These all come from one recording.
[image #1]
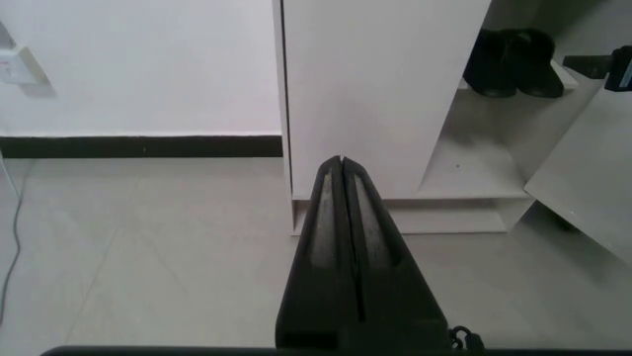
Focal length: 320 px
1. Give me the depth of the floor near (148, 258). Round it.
Around 24 inches
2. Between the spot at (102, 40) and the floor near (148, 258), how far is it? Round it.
Around 16 inches
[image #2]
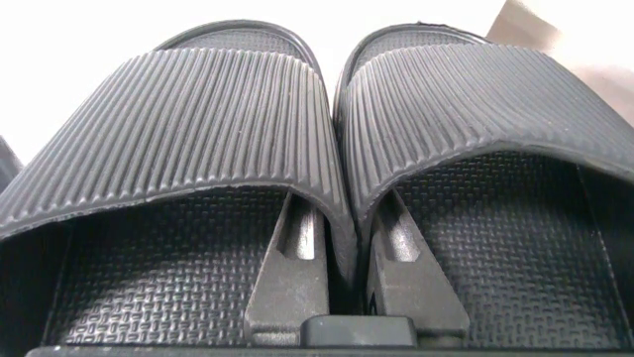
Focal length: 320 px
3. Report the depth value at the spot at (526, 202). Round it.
Around 5 inches
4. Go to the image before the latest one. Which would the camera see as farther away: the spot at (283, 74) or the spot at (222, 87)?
The spot at (222, 87)
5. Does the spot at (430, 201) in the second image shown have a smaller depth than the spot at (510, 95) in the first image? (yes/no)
Yes
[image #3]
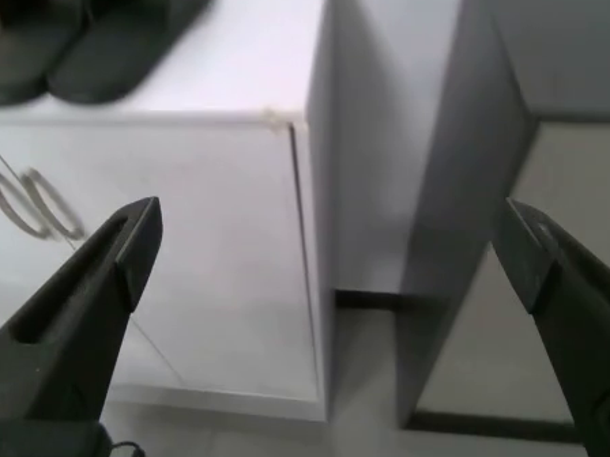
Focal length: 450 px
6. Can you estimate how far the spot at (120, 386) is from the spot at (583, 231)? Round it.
Around 33 inches
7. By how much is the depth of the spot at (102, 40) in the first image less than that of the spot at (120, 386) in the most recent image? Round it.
12 inches
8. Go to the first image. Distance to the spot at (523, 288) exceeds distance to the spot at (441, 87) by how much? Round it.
Around 8 inches
